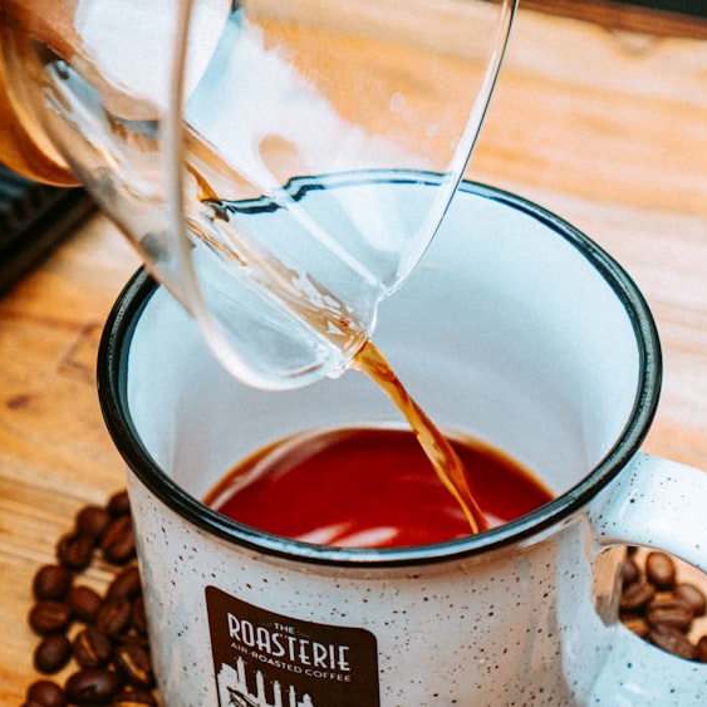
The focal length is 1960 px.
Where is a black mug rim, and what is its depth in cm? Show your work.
Position in the image: (423, 553)
Edges: (117, 447), (659, 382)
Span in pixels = √((659 - 117)² + (447 - 382)²) = 546 px
True span ≈ 9.1 cm
Depth = focal length × true span / span in pixels = 1960 × 9.1 / 546 = 32.7 cm
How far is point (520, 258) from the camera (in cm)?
37.6
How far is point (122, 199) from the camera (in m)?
0.308
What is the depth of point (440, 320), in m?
0.400
